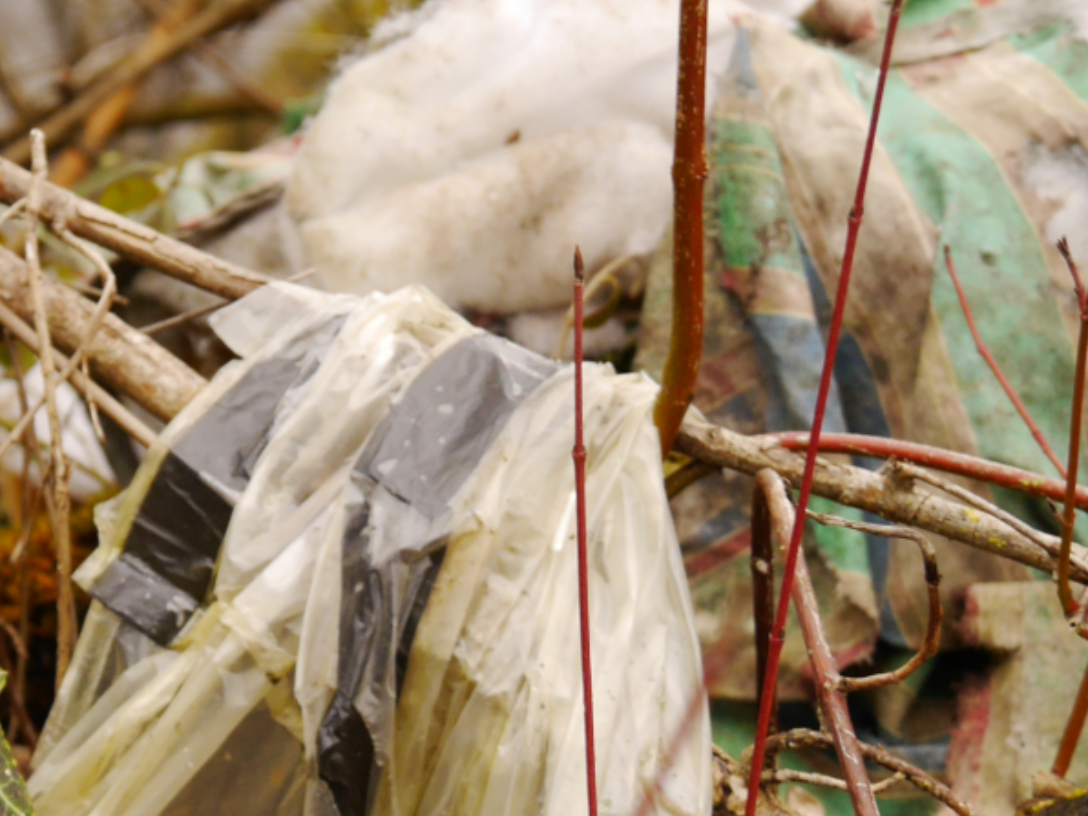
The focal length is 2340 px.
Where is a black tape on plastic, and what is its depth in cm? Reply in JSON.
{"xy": [203, 493], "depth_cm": 62.0}
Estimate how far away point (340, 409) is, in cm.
62.8
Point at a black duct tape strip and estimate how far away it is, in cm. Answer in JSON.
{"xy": [408, 543], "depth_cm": 60.2}
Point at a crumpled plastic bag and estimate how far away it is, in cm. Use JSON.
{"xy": [380, 694], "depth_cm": 60.4}
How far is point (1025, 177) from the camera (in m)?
0.807
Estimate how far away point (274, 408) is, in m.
0.632
